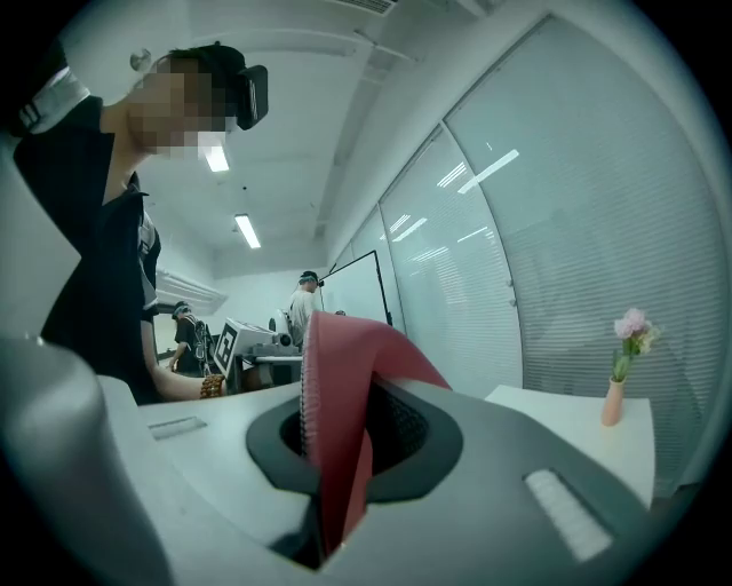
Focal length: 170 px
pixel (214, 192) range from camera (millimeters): 1995
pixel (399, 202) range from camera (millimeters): 1494
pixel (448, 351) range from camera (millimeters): 1203
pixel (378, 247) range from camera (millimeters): 1991
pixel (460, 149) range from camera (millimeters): 821
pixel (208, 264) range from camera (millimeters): 3225
